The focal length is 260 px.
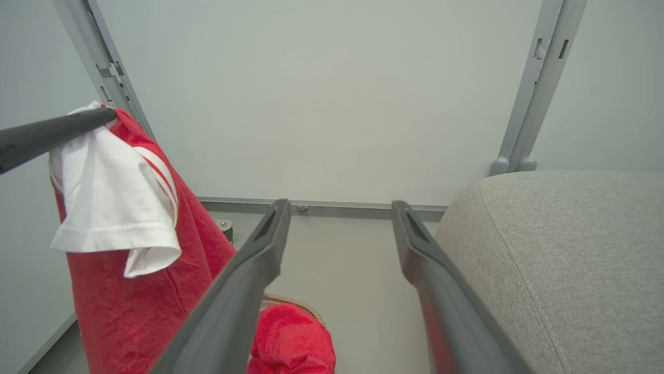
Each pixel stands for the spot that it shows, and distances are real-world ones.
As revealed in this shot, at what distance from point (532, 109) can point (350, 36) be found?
1.422 feet

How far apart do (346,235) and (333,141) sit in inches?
11.20

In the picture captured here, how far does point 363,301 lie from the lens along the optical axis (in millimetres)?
586

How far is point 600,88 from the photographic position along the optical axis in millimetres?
501

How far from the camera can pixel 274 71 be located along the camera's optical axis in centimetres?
58.8

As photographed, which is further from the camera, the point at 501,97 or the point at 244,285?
the point at 501,97

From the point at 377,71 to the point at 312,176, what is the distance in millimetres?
329

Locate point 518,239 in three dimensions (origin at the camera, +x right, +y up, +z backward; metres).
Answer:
(0.209, -0.059, -0.280)

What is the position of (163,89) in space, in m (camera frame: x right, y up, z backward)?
(-0.441, 0.256, -0.652)

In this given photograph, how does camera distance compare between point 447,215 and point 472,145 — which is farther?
point 472,145

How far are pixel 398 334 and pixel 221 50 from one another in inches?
28.91

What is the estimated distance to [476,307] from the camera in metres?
0.062

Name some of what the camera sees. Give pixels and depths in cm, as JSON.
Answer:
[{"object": "basket", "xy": [288, 301], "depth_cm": 43.6}]

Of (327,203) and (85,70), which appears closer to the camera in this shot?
(85,70)

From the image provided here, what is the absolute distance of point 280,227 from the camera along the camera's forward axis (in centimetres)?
9.5

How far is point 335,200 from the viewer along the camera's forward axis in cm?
77.3

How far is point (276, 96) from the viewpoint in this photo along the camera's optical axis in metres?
0.622

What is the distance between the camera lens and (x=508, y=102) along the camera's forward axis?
1.811 feet
